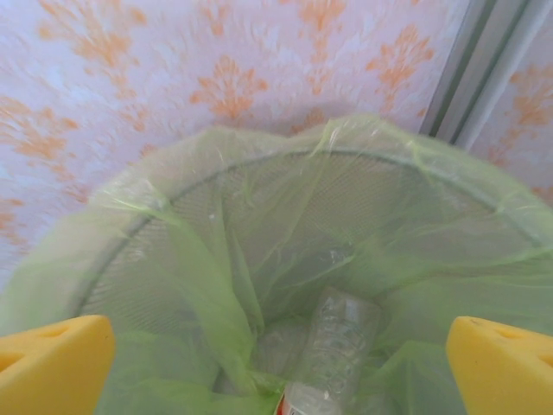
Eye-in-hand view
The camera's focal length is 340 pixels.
[request] I'd like the distance from the camera to the binned bottle at x=333, y=345.
[reply] 30.7 centimeters
[request] Compare the depth of the point at x=441, y=163 and the point at x=0, y=169. Which is farther?
[reply] the point at x=0, y=169
[request] How far from the camera would you say the point at x=429, y=27 is?
[reply] 26.0 centimeters
[request] The point at x=173, y=104 closer than 11 centimeters to the lens?
[reply] no
[request] What distance separates the point at x=429, y=27 from the binned bottle at x=333, y=345?
[reply] 27.8 centimeters
[request] Report the depth value at the point at x=327, y=228.
[reply] 26.3 centimeters
[request] What's the depth to the point at x=462, y=199?
[reply] 20.1 centimeters
